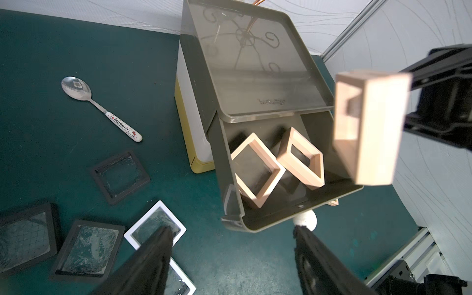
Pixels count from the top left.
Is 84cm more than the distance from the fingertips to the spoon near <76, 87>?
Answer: Yep
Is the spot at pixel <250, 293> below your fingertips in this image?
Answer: Yep
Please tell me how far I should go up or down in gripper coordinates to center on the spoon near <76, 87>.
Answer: 3.5cm up
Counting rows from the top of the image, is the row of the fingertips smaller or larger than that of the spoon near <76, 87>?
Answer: Larger
